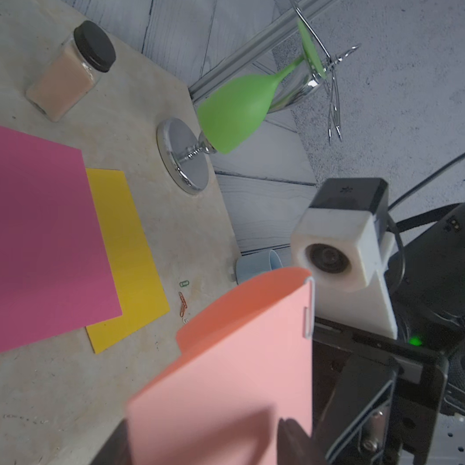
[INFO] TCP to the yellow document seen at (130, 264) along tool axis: 0.291 m.
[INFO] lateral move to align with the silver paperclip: Right by 0.036 m.
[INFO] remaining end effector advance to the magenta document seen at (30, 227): 0.213 m.
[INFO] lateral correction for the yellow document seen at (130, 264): Left.
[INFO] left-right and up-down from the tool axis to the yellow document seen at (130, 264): Left by 0.095 m / down by 0.098 m.
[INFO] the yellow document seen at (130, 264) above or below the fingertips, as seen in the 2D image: Above.
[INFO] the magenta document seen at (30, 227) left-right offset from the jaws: Left by 0.171 m.
